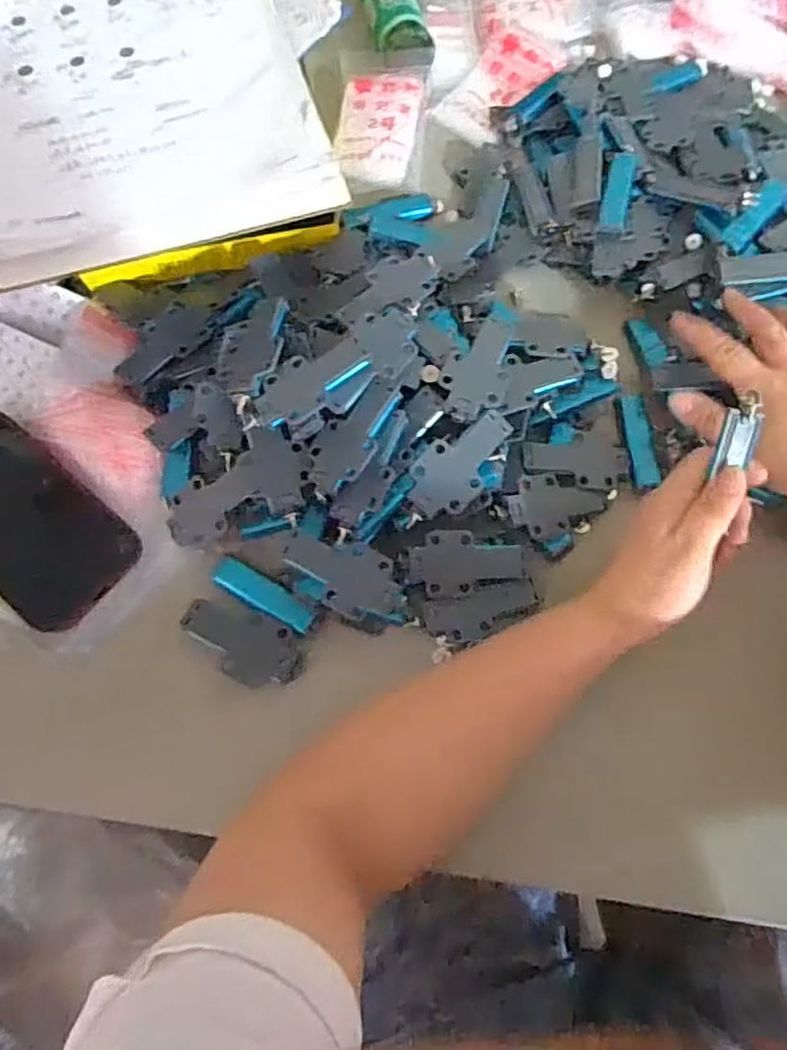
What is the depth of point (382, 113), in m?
0.575
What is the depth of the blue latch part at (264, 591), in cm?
42.1
